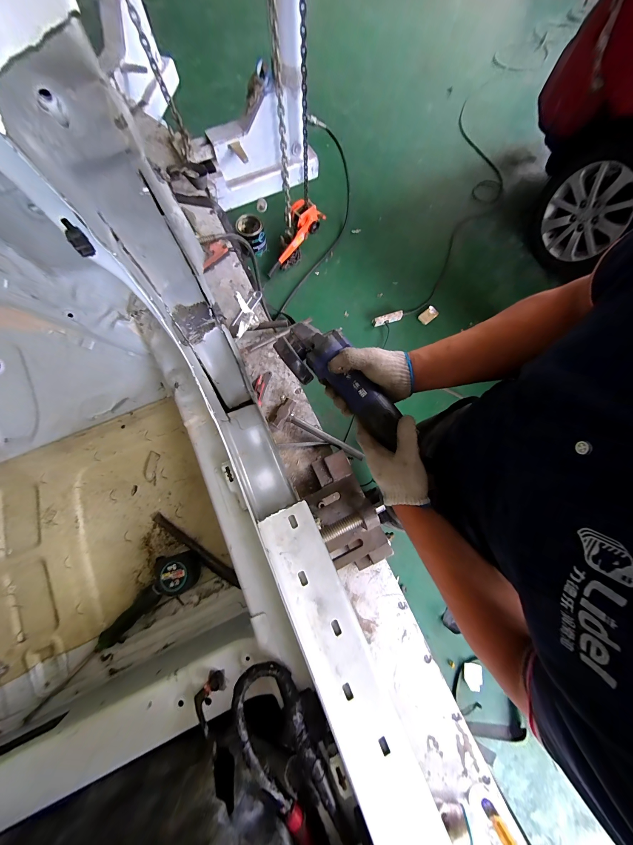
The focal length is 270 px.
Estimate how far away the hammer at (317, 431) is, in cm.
90.2
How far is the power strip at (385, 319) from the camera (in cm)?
157.7
